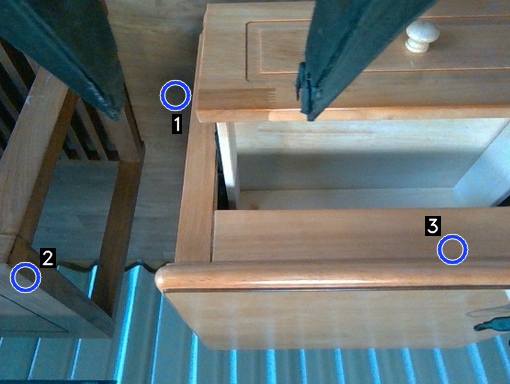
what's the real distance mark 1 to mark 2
Approximately 51.1 centimeters.
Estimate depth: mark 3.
Roughly 37.1 centimeters from the viewpoint.
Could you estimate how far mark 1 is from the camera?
I'd say 79.8 centimeters.
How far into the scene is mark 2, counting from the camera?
The camera is 39.4 centimeters from mark 2.
